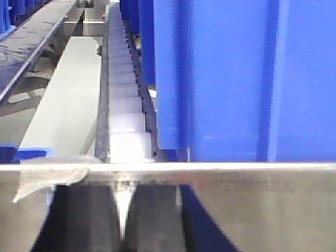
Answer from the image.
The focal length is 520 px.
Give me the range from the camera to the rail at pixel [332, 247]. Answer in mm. about 207 mm
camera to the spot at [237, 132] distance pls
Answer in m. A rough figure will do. about 0.22 m
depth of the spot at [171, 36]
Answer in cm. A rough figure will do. about 23 cm
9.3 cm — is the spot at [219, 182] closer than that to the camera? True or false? false
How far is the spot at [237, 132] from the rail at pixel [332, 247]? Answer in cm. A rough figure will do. about 5 cm
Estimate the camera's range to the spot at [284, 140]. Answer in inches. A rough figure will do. about 8 in
